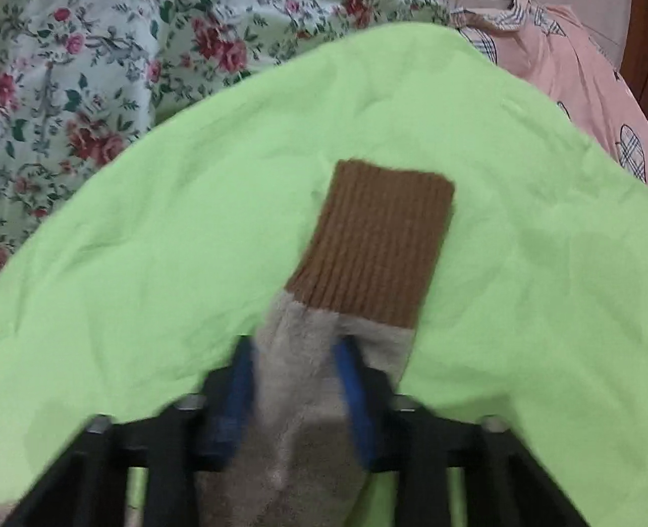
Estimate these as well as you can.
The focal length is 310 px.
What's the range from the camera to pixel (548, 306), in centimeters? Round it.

That's 11 centimeters.

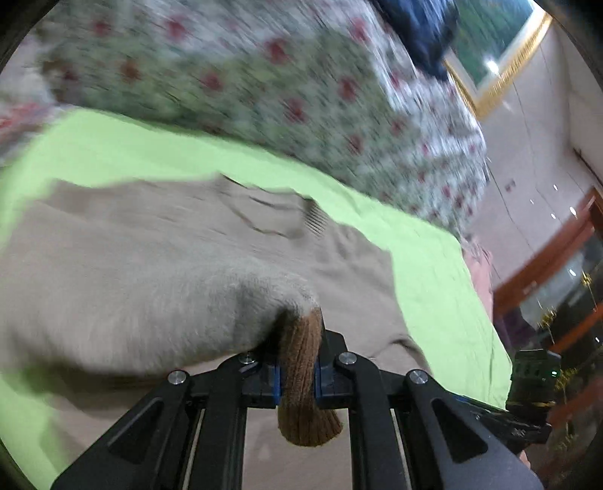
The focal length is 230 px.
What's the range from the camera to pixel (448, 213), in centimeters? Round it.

That's 69 centimeters.

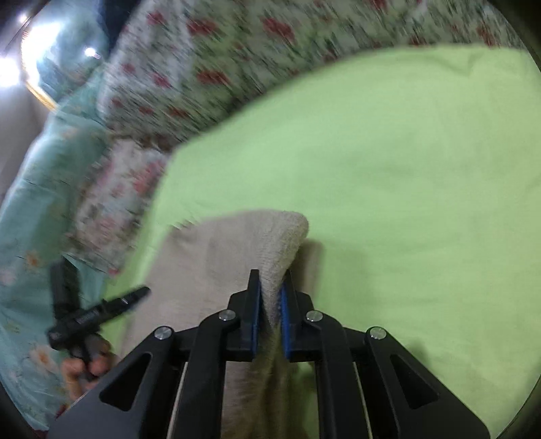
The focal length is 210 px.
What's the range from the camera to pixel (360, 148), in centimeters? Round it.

That's 16 centimeters.

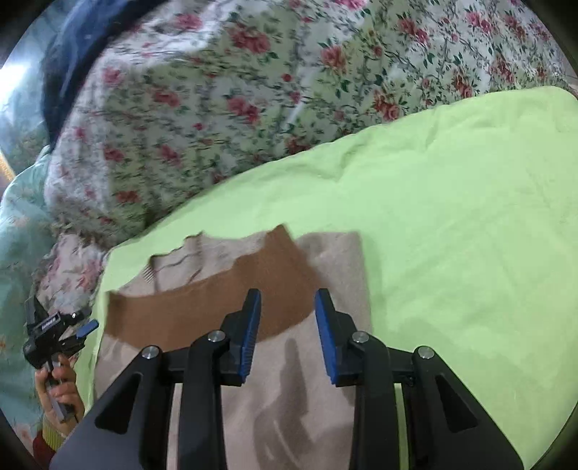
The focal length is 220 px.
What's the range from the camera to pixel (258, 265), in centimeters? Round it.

That's 20 centimeters.

